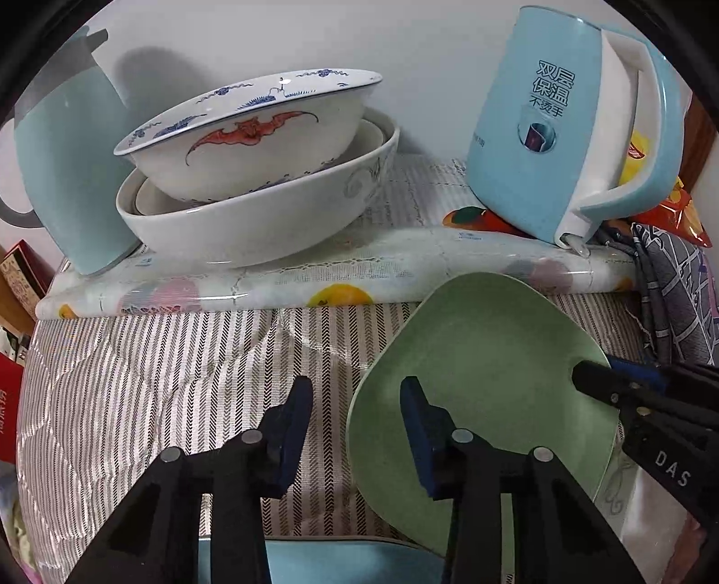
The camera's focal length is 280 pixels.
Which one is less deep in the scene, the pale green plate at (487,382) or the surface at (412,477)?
the surface at (412,477)
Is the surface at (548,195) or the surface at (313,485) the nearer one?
the surface at (313,485)
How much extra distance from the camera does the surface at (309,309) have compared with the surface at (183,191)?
4.8 cm
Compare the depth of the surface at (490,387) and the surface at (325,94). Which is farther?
the surface at (490,387)
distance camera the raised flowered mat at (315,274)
15.4 cm
